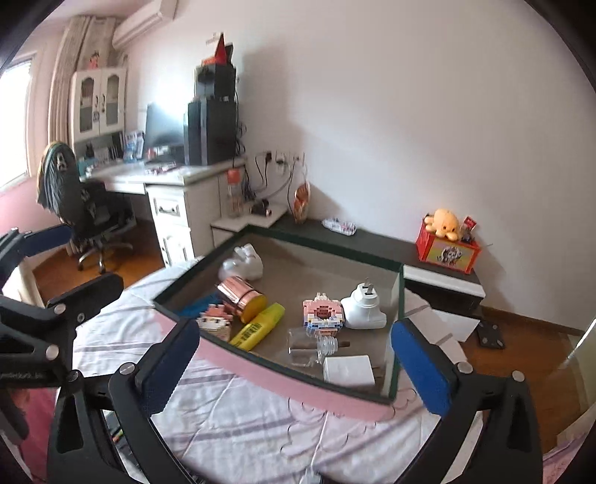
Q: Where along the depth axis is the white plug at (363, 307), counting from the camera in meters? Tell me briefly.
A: The camera is 0.267 m from the white plug at (363, 307).
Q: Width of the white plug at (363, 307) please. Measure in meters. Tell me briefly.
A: Around 0.046 m across.
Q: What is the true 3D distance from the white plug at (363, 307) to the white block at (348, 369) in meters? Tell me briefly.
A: They're about 0.081 m apart.
